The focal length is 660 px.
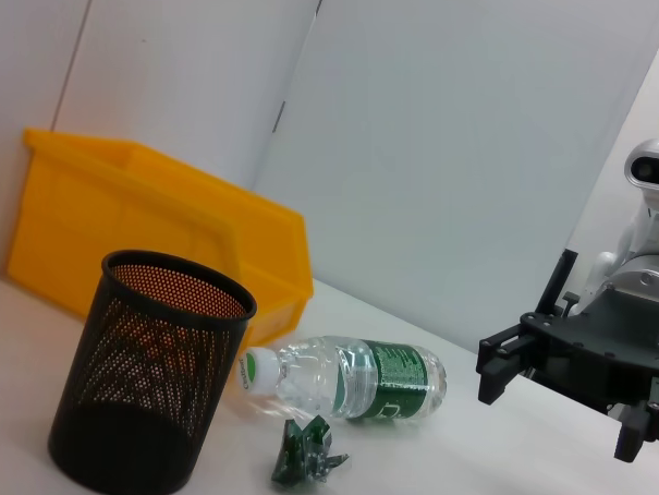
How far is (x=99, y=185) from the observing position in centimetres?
46.9

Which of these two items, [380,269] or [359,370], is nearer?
[359,370]

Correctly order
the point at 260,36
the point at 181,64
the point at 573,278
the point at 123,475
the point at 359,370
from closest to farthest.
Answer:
the point at 123,475, the point at 359,370, the point at 181,64, the point at 260,36, the point at 573,278

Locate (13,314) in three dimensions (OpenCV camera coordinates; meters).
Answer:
(-0.221, 0.047, 0.465)

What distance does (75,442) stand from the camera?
1.063 feet

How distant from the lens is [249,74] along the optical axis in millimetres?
759

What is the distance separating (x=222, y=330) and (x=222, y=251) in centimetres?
13.2

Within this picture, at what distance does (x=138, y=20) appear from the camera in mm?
550

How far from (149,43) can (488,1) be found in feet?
1.35

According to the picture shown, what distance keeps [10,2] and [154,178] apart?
0.638 feet

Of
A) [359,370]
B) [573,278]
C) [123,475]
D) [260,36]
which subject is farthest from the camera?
[573,278]

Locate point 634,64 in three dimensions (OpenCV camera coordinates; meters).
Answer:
(0.335, -0.201, 0.742)

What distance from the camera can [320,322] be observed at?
71.0 centimetres

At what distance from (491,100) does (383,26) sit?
161mm

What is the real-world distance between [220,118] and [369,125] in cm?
19.8

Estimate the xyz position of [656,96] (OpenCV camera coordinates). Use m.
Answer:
(1.144, -0.530, 2.369)

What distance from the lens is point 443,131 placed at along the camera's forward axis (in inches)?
31.86

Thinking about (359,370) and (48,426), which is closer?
(48,426)

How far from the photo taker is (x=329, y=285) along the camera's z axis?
0.87 m

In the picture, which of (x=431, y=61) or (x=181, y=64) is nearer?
(x=181, y=64)

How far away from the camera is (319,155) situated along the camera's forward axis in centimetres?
86.2

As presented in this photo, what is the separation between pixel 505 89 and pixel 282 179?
30.1 centimetres

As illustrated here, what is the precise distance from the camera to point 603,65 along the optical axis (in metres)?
0.75
